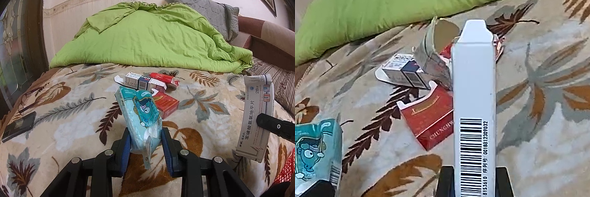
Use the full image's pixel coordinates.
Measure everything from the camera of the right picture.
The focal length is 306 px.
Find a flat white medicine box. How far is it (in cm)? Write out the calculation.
Position in the image: (473, 131)
Edge pixels: (454, 169), (495, 169)
Span in pixels = 495 - 454 = 41 px
Physical span ≈ 1.2 cm
Distance from the camera = focal length · physical span / span in pixels = 306 · 1.2 / 41 = 9.0 cm
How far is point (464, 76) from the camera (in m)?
0.09
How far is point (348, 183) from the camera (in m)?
0.31
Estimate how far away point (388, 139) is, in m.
0.35
